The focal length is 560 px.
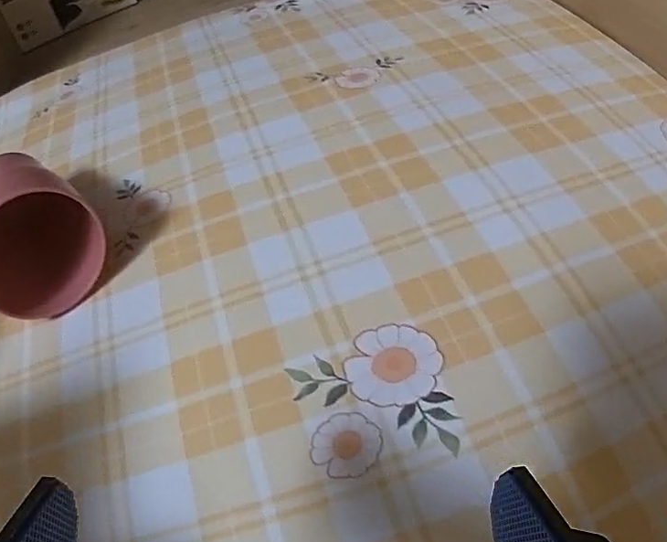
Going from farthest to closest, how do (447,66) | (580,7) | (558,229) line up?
(580,7) > (447,66) > (558,229)

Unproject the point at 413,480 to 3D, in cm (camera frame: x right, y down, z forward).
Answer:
(3.0, 7.4, 19.1)

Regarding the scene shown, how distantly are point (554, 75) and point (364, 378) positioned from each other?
0.260m

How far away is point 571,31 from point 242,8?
301 millimetres

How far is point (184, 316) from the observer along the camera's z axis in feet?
0.847

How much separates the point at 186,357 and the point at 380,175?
0.140 metres

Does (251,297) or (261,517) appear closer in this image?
(261,517)

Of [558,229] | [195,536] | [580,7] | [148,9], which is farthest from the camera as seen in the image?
[148,9]

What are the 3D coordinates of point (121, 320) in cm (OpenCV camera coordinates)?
(-10.3, 2.3, 26.3)

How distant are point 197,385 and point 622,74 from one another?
0.343 metres

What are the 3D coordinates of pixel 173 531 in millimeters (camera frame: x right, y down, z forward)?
(-59, 97, 189)

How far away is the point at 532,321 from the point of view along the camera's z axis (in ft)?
0.746

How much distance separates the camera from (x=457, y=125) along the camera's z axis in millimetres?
323

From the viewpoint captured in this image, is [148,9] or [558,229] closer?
[558,229]

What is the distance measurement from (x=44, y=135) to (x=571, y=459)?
43.7 centimetres

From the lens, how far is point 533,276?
0.242 metres

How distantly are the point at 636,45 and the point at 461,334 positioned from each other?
0.293 metres

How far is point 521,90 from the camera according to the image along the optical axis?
34.0cm

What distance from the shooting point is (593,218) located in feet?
0.853

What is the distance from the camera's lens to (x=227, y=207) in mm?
304

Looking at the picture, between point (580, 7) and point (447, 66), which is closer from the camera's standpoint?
point (447, 66)

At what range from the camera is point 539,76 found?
1.150 feet

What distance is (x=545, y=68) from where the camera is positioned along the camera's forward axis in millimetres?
357
